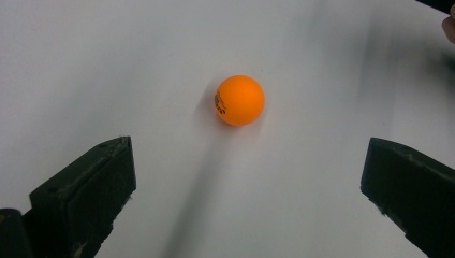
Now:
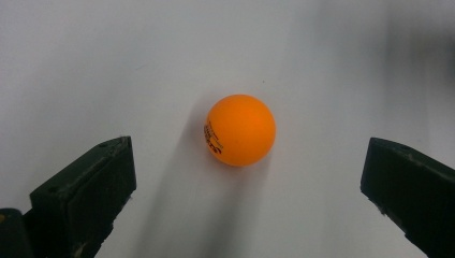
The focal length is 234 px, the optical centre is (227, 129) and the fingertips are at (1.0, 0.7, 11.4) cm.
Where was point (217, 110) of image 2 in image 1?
[224, 85]
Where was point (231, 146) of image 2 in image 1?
[232, 109]
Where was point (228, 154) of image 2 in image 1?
[229, 114]
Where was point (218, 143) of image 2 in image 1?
[223, 106]
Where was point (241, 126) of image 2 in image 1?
[240, 95]
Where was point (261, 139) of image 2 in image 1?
[254, 106]
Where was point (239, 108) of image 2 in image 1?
[240, 84]
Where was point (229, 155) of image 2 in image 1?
[230, 115]
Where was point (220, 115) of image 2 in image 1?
[226, 88]
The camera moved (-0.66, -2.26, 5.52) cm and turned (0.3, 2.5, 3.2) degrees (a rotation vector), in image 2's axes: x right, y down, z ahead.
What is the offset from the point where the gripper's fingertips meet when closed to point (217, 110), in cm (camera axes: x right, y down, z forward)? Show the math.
Match in image 1: (224, 85)
Lens distortion: small
With the camera's turn undone = (224, 85) rotated by (-0.3, -2.5, -3.2) degrees = (211, 87)
Shift in y = 87 - 110 = -23 px
Pixels from centre = 87 - 129 = -42 px
Depth = (focal length × move down - pixels from centre × move ahead) / shift = (234 × (-2.26) - (-42) × 5.52) / (-23) = (-528.84 - (-231.84)) / (-23) = -297 / (-23) = 12.9 cm
Right of the camera = (x - centre x) × depth / focal length = (217 - 227) × 12.9 / 234 = -0.6 cm
Down from the camera = (y - centre y) × depth / focal length = (110 - 129) × 12.9 / 234 = -1.0 cm
Offset = (right, down, depth) - fingertips = (-0.6, -1.0, 12.9) - (1.0, 0.7, 11.4) = (-1.6, -1.7, 1.5) cm
Would the fingertips close on that exact spot? no
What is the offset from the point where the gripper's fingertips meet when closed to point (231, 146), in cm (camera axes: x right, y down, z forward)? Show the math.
Match in image 1: (232, 109)
Lens distortion: small
With the camera's turn undone = (232, 109) rotated by (-0.3, -2.5, -3.2) degrees = (221, 110)
Shift in y = 110 - 146 = -36 px
Pixels from centre = 110 - 129 = -19 px
Depth = (focal length × move down - pixels from centre × move ahead) / shift = (234 × (-2.26) - (-19) × 5.52) / (-36) = (-528.84 - (-104.88)) / (-36) = -423.96 / (-36) = 11.8 cm
Right of the camera = (x - centre x) × depth / focal length = (231 - 227) × 11.8 / 234 = 0.2 cm
Down from the camera = (y - centre y) × depth / focal length = (146 - 129) × 11.8 / 234 = 0.9 cm
Offset = (right, down, depth) - fingertips = (0.2, 0.9, 11.8) - (1.0, 0.7, 11.4) = (-0.8, 0.2, 0.4) cm
Would the fingertips close on that exact spot? yes
